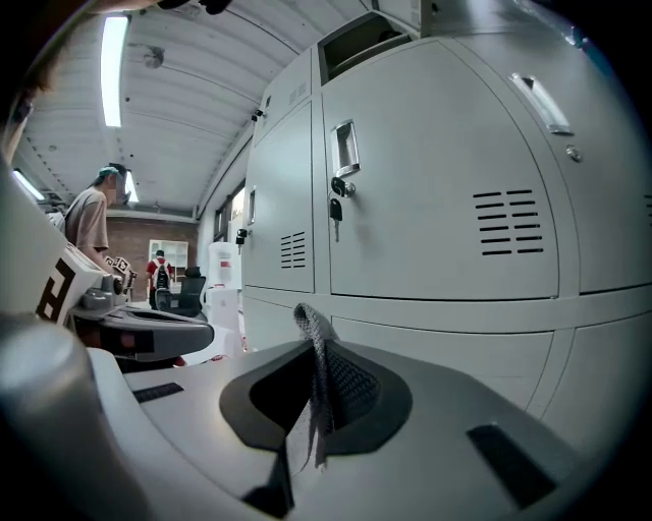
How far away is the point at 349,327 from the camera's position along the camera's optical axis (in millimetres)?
192

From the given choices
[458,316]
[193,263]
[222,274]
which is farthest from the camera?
[193,263]

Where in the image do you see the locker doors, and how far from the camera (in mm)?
(437, 172), 131 mm

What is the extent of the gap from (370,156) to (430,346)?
242 millimetres

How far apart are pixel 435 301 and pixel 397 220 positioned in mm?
96

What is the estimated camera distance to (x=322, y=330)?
4.16 inches

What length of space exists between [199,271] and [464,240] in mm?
3344

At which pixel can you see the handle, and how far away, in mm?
(346, 149), 202 mm

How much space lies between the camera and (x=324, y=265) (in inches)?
8.78

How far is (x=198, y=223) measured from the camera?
324.8 centimetres

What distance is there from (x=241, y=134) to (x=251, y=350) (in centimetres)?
249.1

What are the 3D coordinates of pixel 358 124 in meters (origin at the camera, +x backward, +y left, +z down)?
(-0.189, -0.052, -0.214)

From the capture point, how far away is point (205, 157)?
76.42 inches

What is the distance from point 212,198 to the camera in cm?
286.5

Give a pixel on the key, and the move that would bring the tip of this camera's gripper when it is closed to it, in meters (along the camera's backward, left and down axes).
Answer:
[335, 209], offset (-0.066, -0.020, -0.114)

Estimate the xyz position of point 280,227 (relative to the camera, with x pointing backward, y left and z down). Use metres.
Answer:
(-0.295, 0.088, -0.069)

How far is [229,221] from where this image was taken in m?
2.701

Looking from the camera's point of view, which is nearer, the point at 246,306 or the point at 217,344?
the point at 246,306

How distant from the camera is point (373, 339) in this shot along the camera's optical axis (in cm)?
17.2

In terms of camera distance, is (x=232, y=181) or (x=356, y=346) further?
(x=232, y=181)
